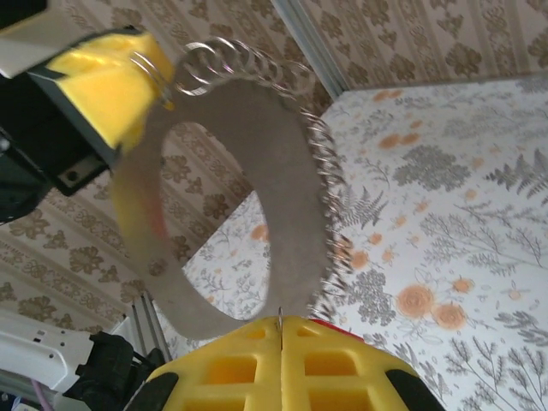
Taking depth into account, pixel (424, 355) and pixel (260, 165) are 299 millimeters apart.
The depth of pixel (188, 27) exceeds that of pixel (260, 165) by 565 millimeters.
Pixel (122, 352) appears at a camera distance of 481 millimeters.
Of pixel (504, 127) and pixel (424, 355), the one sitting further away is pixel (504, 127).
